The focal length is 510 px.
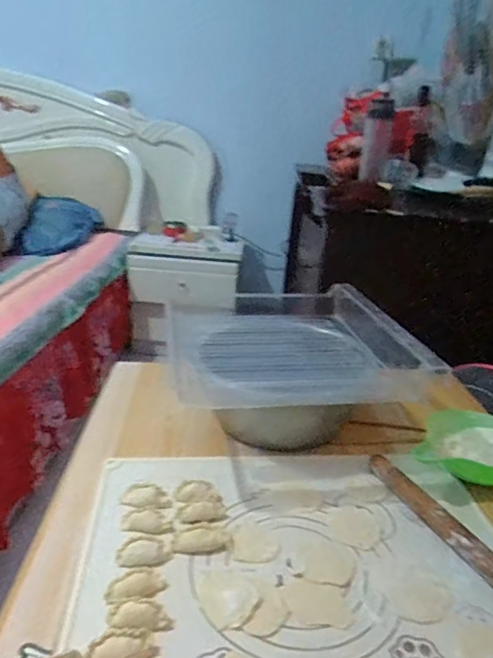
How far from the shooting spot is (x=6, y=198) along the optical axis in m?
1.767

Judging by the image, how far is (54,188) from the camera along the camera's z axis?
2202 mm

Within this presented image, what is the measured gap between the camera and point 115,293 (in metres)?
1.951

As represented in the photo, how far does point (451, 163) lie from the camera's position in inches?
60.98

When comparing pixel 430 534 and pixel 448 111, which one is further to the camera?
pixel 448 111

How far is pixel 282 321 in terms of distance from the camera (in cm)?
93.9

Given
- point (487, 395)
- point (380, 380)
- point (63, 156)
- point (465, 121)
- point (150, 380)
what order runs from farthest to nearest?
1. point (63, 156)
2. point (465, 121)
3. point (487, 395)
4. point (150, 380)
5. point (380, 380)

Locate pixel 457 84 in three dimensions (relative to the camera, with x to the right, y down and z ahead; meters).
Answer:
(0.593, -0.689, 1.435)

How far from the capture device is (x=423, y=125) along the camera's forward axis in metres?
1.616

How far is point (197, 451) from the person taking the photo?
76.7cm

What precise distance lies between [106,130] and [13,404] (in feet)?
5.500

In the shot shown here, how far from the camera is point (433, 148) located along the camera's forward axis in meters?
1.605

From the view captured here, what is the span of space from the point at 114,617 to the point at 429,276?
1.170m

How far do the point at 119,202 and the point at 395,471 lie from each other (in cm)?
188.9

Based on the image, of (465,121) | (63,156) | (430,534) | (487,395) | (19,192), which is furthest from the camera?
(63,156)

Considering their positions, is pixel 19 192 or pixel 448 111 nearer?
pixel 448 111

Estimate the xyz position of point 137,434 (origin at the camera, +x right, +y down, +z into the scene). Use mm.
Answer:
(-172, 165, 801)

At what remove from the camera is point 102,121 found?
244.8cm

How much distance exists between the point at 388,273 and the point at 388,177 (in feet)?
1.232

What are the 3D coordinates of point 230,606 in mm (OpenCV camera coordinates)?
(-16, 281, 515)

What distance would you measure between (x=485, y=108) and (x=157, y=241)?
4.243 ft

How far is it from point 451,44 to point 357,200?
0.664 metres

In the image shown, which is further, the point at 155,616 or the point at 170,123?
the point at 170,123
